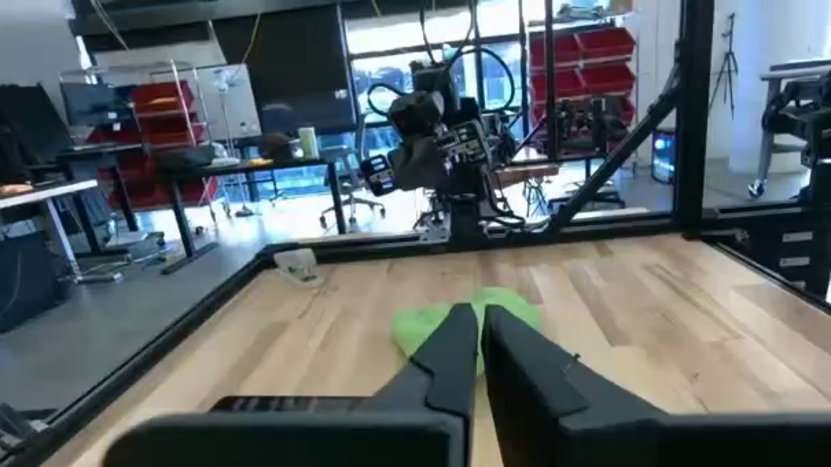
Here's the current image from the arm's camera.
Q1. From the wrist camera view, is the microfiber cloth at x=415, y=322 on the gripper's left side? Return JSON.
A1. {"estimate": true}

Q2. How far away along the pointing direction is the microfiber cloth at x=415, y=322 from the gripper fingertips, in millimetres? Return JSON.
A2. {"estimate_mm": 326}

